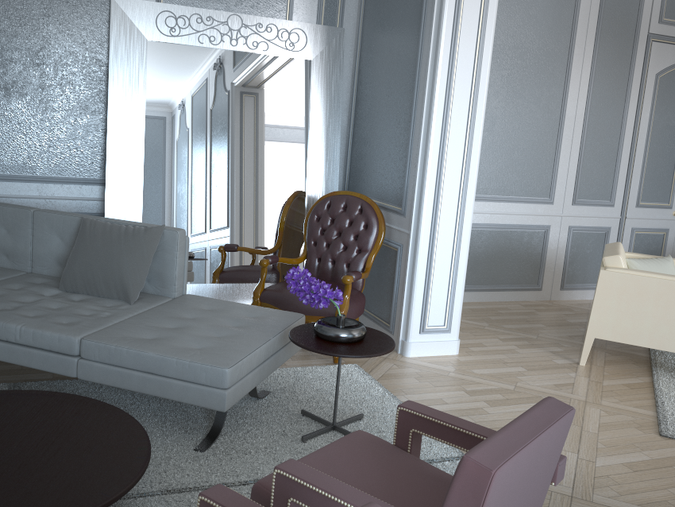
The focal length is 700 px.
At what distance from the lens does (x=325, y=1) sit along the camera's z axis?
4286mm

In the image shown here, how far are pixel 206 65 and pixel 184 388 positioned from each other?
7.32ft

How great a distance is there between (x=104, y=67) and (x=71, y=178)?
0.65 meters

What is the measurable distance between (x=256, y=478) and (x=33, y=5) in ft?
9.13

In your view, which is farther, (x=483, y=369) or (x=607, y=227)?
(x=607, y=227)

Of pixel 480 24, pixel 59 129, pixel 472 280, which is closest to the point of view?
pixel 480 24

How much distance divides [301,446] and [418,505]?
3.33ft

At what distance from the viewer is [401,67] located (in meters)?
3.87

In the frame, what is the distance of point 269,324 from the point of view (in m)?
2.91

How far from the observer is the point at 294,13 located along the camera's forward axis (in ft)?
13.8

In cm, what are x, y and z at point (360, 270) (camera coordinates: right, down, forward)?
(12, 9, 390)

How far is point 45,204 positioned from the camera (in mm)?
3887

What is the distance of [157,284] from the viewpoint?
3.20m

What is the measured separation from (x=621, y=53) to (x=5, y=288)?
452 centimetres

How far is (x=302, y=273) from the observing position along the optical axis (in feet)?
9.51

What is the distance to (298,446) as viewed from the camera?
105 inches

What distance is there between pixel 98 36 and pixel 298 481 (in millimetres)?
3112

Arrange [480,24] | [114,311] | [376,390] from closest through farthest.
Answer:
[114,311]
[376,390]
[480,24]

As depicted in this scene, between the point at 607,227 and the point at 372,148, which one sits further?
the point at 607,227

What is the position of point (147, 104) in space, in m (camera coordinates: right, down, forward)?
(-1.07, -0.84, 3.89)

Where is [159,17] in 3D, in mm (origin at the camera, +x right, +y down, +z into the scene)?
(-999, -1319, 3864)

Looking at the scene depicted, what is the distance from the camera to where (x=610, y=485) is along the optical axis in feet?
8.60
